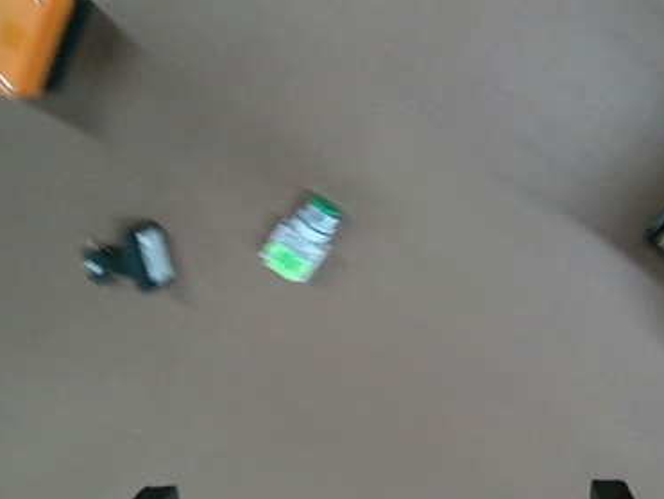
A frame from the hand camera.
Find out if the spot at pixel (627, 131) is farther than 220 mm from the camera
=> yes
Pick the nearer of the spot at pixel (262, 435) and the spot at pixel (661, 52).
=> the spot at pixel (661, 52)
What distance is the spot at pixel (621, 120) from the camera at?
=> 503 mm
